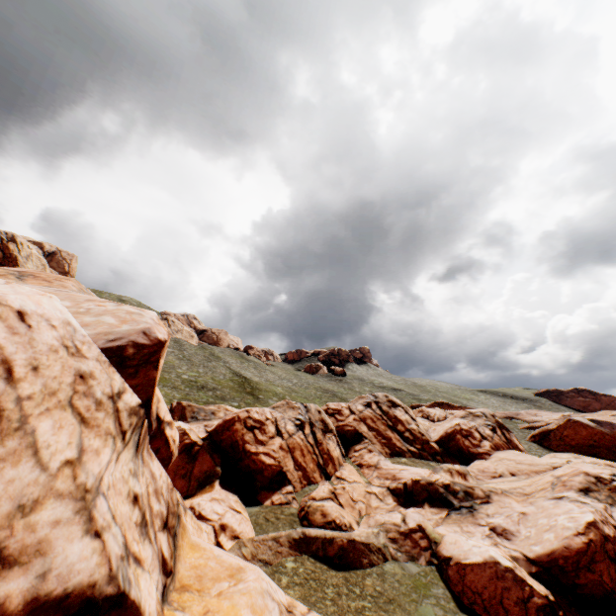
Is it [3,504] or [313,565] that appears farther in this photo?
[313,565]

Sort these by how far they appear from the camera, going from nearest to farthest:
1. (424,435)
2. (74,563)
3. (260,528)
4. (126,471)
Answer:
(74,563), (126,471), (260,528), (424,435)

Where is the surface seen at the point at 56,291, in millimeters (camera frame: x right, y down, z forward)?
(-12422, -798, 15665)

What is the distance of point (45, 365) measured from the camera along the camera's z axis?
6.78 meters

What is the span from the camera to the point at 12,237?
253ft

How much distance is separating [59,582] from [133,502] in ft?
10.7

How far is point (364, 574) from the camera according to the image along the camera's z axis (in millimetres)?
19537

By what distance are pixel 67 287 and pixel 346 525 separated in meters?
24.8

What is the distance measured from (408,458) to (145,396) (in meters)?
36.6

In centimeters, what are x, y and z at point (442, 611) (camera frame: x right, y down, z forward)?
(739, 1672, 1742)

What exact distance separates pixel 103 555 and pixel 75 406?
9.82ft

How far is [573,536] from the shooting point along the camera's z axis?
735 inches

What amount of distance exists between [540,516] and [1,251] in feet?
348

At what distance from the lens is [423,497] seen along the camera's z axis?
2747cm

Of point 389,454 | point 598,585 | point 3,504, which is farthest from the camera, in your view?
point 389,454

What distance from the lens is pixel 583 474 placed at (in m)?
24.8

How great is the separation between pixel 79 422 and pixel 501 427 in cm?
5352

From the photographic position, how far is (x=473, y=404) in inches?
3049

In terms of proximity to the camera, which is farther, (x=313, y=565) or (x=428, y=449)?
(x=428, y=449)

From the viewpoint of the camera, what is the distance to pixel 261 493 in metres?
26.8

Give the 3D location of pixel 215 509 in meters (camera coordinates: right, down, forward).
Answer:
(-6.58, 14.33, 22.45)

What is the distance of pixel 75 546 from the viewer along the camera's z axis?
5764mm

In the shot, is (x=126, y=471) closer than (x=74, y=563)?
No
